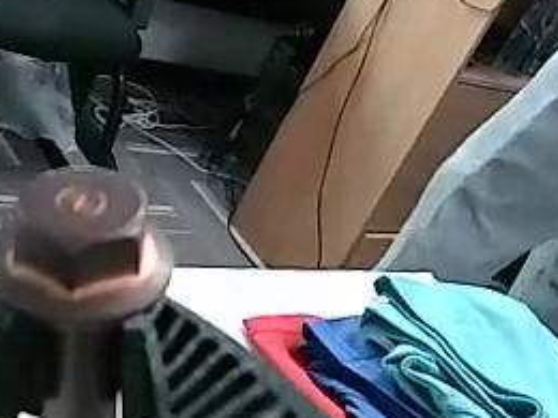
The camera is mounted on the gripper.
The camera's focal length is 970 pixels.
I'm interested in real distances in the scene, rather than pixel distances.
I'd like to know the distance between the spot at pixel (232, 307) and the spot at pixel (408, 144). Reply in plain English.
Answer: The straight-line distance between the spot at pixel (232, 307) and the spot at pixel (408, 144) is 150cm.
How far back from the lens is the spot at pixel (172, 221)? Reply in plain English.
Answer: The spot at pixel (172, 221) appears at a camera distance of 233cm.
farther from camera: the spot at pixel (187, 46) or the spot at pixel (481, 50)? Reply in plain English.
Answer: Of the spot at pixel (187, 46) and the spot at pixel (481, 50), the more distant from the viewpoint is the spot at pixel (187, 46).
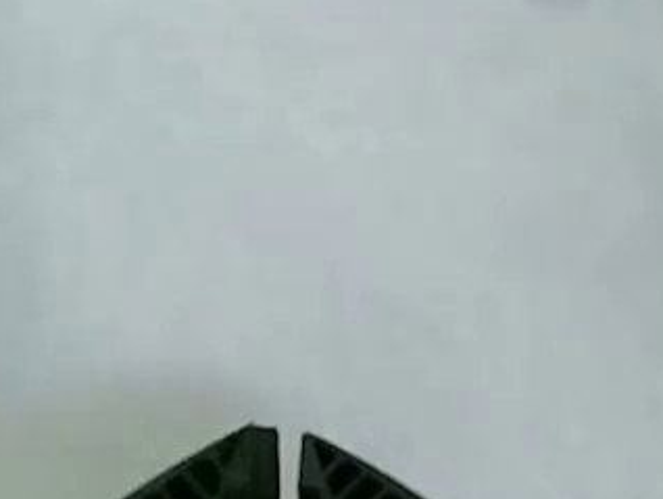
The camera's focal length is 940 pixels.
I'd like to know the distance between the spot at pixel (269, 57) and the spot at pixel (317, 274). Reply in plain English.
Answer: The straight-line distance between the spot at pixel (269, 57) and the spot at pixel (317, 274) is 4cm.
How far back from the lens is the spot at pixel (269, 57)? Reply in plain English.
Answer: The spot at pixel (269, 57) appears at a camera distance of 17cm.
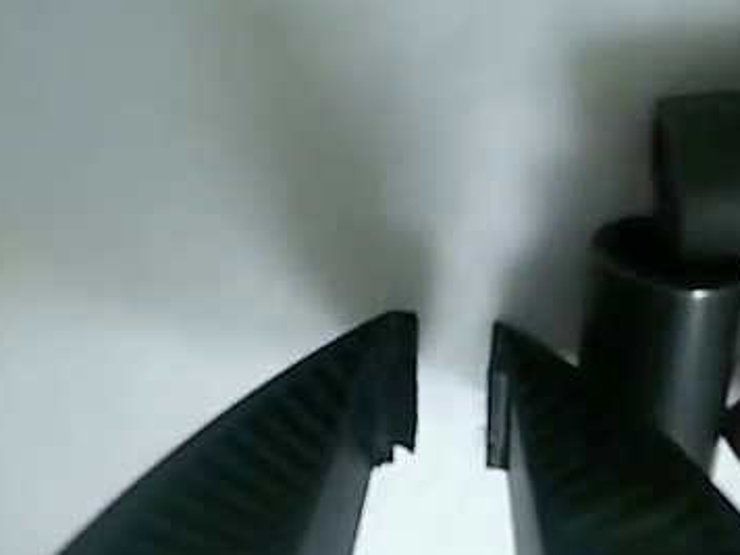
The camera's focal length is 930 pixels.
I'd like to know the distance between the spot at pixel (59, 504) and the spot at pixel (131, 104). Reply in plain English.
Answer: The straight-line distance between the spot at pixel (59, 504) and the spot at pixel (131, 104) is 7cm.
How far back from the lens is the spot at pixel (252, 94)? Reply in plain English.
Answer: The spot at pixel (252, 94) appears at a camera distance of 11cm.
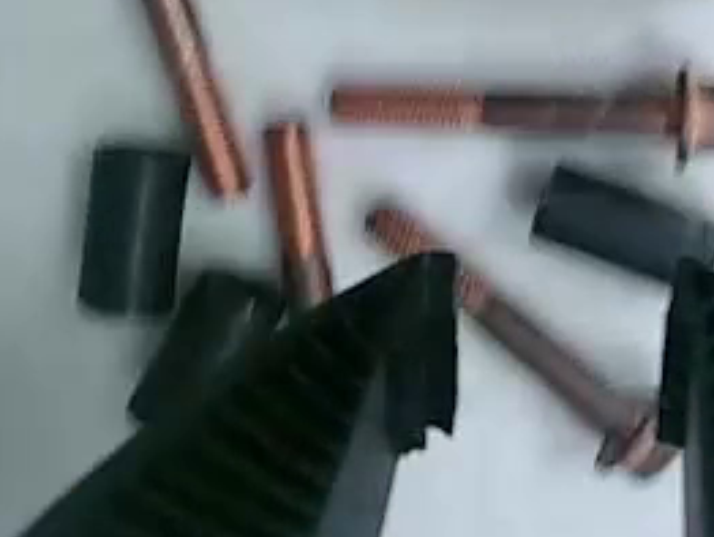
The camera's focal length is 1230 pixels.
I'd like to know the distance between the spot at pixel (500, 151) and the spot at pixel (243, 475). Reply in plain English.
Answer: The straight-line distance between the spot at pixel (500, 151) and the spot at pixel (243, 475) is 14cm.
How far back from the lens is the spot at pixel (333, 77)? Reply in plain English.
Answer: The spot at pixel (333, 77) appears at a camera distance of 24cm.
